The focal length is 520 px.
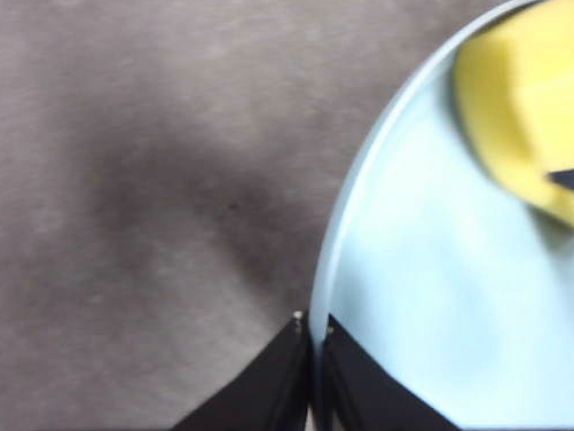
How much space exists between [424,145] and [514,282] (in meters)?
0.060

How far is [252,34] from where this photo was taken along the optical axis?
34.7 centimetres

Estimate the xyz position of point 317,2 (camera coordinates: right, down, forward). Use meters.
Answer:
(0.022, -0.147, 0.364)

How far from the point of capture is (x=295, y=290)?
29.5cm

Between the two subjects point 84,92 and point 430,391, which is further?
point 84,92

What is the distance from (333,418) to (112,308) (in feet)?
0.690

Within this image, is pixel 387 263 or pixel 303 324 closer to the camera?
pixel 303 324

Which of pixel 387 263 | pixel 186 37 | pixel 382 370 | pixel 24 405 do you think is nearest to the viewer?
pixel 382 370

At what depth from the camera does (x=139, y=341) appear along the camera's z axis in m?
0.279

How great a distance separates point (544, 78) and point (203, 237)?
0.660 feet

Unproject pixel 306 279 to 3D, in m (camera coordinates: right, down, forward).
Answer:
(0.011, 0.037, 0.298)

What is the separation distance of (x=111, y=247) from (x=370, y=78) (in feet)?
0.643

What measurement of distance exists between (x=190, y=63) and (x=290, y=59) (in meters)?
0.064

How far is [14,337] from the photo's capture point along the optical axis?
0.897 ft

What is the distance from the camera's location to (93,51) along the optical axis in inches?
13.00

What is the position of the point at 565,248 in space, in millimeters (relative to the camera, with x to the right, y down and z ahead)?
(99, 12, 181)

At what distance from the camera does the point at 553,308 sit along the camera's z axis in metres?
0.180

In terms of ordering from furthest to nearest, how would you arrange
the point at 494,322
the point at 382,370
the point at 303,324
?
the point at 494,322 → the point at 303,324 → the point at 382,370

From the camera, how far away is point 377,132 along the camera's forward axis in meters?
0.134

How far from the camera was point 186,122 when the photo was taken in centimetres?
32.0

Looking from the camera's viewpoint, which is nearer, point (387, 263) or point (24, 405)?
point (387, 263)

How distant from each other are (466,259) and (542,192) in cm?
3.1

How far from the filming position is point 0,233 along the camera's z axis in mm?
289
